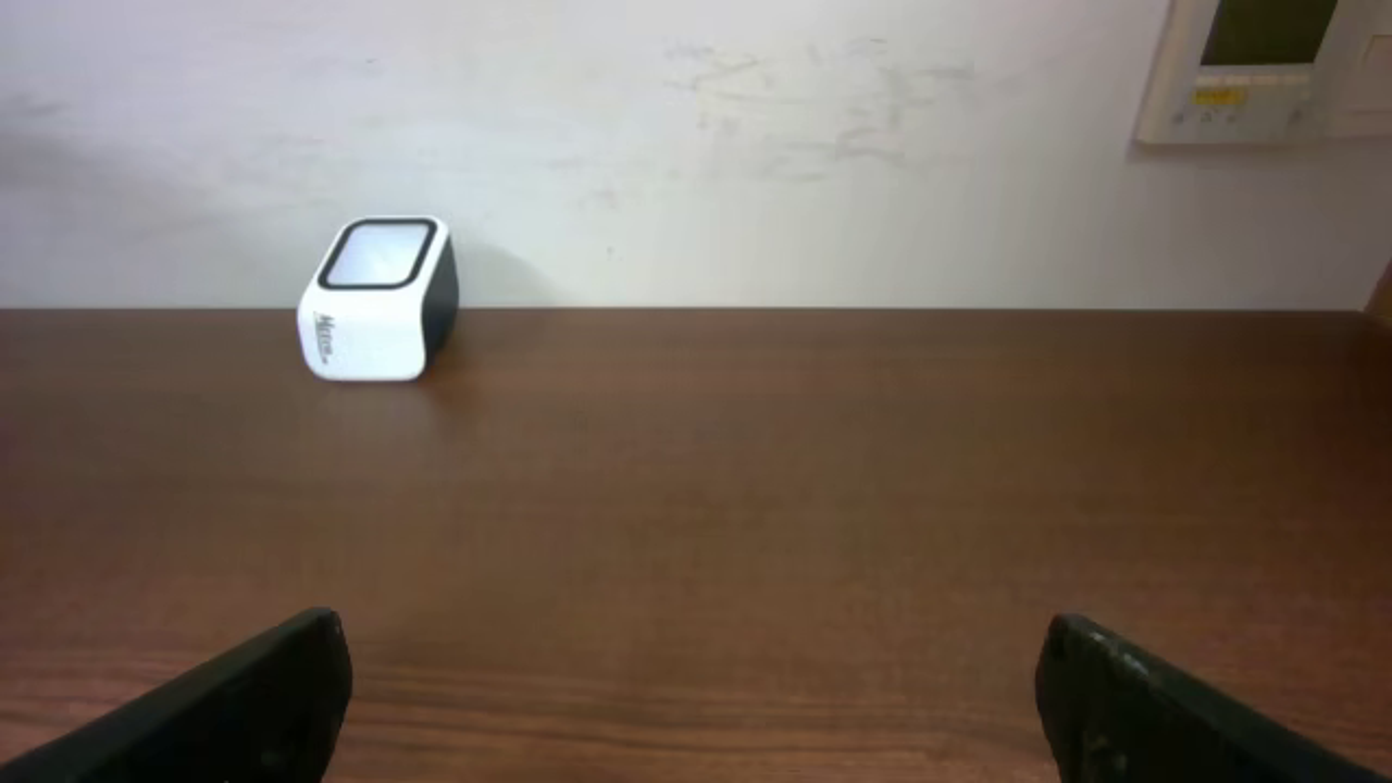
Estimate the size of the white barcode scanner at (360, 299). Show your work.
Physical size ~ 11.3 cm
Edges: (303, 299), (457, 299)
Apparent size = 457 - 303 = 154 px
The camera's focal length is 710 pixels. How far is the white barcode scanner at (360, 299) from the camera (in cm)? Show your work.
Distance = focal length * physical size / apparent size = 710 * 11.3 / 154 = 52.1 cm
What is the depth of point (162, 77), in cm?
55.5
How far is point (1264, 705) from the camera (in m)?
0.275
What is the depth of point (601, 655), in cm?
30.0
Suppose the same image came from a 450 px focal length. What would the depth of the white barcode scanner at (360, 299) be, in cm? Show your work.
Distance = focal length * physical size / apparent size = 450 * 11.3 / 154 = 33.0 cm
